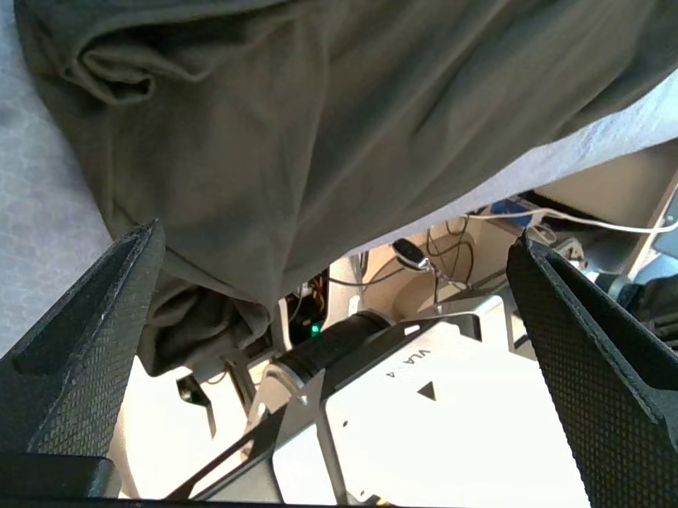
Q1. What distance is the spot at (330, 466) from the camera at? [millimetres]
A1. 438 millimeters.

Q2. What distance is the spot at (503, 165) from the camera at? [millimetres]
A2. 321 millimeters.

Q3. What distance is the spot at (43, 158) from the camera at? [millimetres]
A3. 143 millimeters.

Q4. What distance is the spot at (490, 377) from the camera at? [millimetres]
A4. 471 millimeters.

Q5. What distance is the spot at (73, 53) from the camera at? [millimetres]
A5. 115 millimeters.

